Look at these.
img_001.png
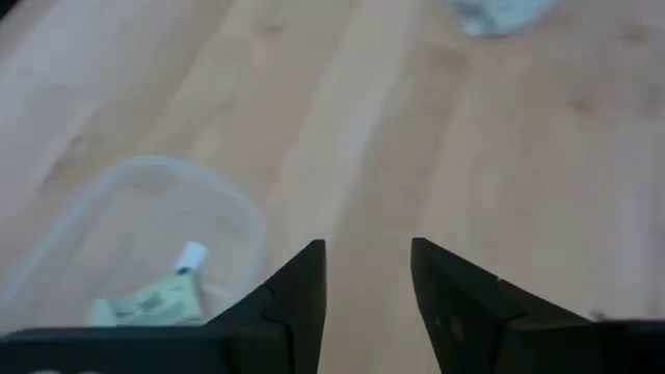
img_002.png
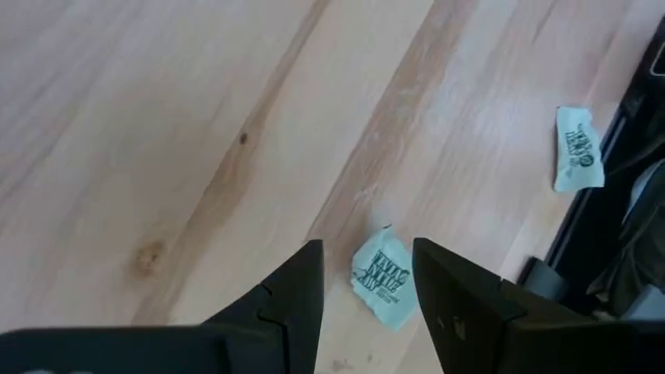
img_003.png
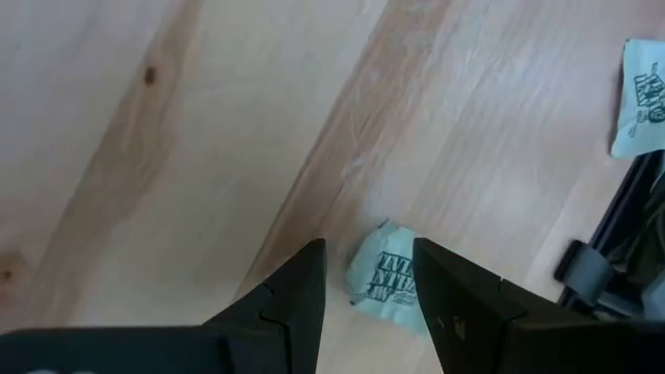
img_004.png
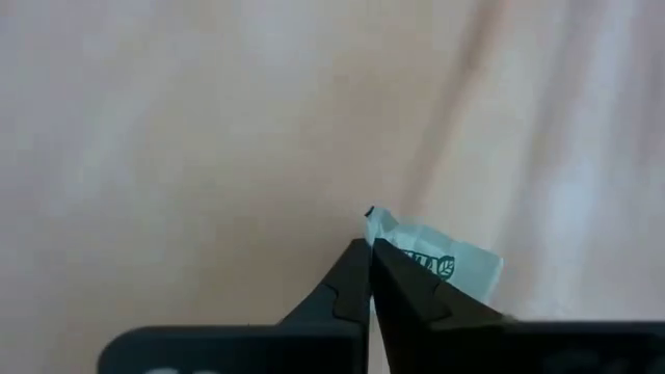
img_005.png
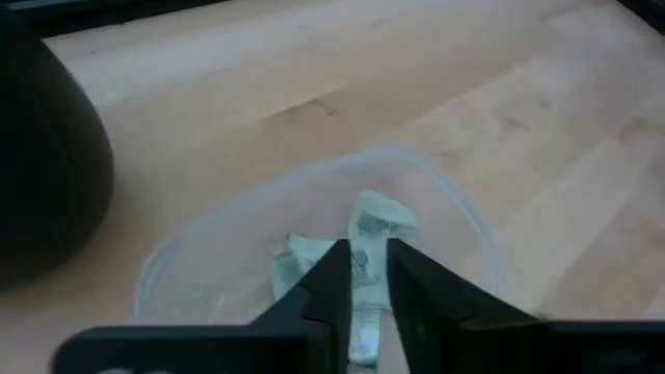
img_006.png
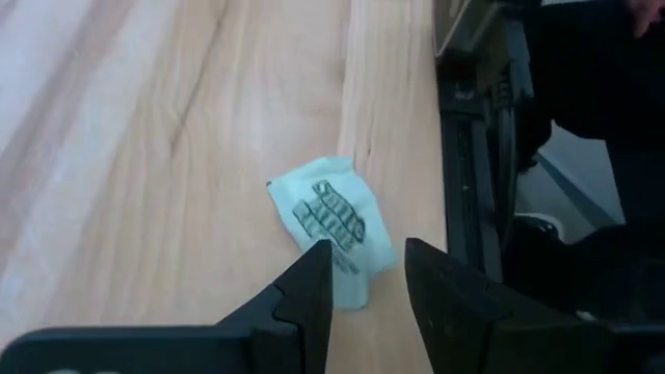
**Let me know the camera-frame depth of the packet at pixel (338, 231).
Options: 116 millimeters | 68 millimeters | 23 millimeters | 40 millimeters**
116 millimeters

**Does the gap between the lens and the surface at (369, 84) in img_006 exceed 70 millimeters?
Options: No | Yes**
Yes

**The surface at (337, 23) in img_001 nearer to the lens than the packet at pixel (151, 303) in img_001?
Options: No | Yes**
No

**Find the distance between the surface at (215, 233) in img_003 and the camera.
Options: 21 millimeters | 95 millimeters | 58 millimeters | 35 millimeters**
95 millimeters

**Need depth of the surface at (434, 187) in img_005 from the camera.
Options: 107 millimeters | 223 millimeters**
223 millimeters

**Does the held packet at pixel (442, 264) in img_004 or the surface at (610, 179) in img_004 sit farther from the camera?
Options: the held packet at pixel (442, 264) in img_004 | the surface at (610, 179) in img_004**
the surface at (610, 179) in img_004

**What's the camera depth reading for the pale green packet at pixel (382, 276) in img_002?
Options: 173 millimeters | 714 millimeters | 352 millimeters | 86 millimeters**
173 millimeters

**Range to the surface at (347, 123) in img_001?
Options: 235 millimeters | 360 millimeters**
235 millimeters

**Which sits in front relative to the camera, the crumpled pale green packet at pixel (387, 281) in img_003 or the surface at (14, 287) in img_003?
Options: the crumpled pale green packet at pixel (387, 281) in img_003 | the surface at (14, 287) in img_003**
the surface at (14, 287) in img_003

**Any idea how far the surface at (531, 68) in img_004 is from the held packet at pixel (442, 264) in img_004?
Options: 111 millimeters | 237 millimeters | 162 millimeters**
111 millimeters

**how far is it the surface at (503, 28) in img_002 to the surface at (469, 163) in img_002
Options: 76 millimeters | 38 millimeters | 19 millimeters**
76 millimeters

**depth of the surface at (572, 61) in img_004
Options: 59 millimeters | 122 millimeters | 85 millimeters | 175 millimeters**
175 millimeters

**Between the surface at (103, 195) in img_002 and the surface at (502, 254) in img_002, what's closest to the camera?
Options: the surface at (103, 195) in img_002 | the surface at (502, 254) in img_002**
the surface at (103, 195) in img_002

